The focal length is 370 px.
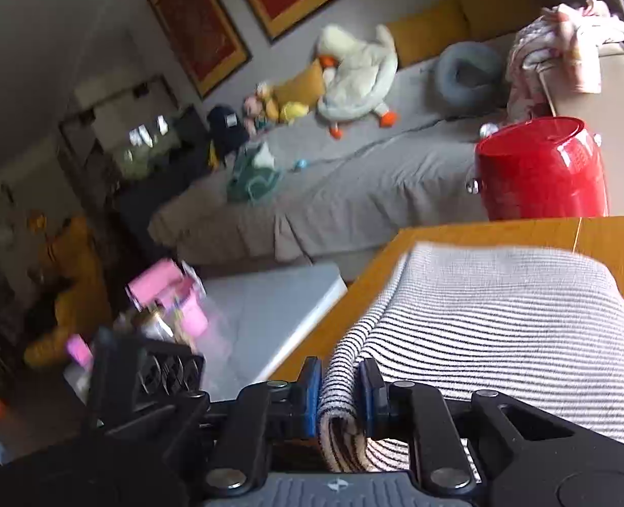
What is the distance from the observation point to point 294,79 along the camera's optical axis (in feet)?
6.849

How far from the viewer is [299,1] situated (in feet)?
5.896

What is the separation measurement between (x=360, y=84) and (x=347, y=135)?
293mm

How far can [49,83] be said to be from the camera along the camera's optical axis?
2.814 m

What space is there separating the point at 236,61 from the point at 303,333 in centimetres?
222.5

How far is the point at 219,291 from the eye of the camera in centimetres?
113.0

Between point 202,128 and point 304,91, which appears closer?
point 304,91

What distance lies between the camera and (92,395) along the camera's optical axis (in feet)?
0.544

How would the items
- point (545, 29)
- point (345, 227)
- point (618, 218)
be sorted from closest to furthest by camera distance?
point (618, 218), point (545, 29), point (345, 227)

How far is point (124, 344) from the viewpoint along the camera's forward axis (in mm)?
180

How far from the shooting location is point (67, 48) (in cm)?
248.3

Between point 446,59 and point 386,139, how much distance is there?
45.8 cm

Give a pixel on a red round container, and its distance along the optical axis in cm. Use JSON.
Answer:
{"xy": [542, 171], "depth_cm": 53.3}

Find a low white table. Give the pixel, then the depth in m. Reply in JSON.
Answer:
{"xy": [272, 309], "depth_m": 0.842}

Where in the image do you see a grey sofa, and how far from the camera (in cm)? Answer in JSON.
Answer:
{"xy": [359, 187], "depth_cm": 127.1}

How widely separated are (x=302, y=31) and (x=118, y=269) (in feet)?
7.085

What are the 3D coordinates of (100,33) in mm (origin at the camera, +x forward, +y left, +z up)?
(2598, 1913, 1979)

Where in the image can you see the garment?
(496, 314)

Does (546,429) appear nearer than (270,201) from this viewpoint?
Yes

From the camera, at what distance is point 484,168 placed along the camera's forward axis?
624 millimetres

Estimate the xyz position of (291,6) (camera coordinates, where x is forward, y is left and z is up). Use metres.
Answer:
(1.849, 0.142, 1.413)
